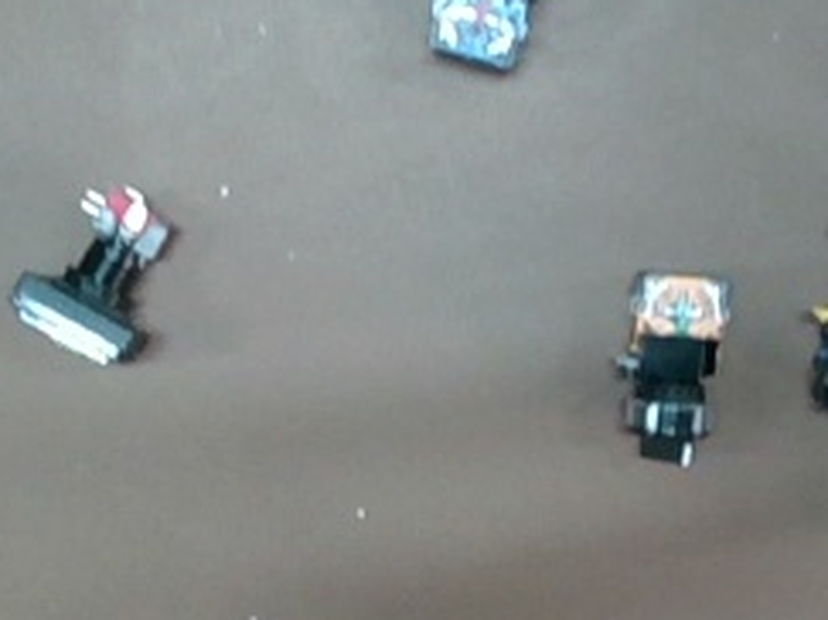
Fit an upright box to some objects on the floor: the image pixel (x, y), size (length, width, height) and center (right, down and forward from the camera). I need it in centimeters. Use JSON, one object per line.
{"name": "small toy robot", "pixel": [86, 308], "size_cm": [6.5, 5.1, 2.9], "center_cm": [-12.4, -1.6, 53.8]}

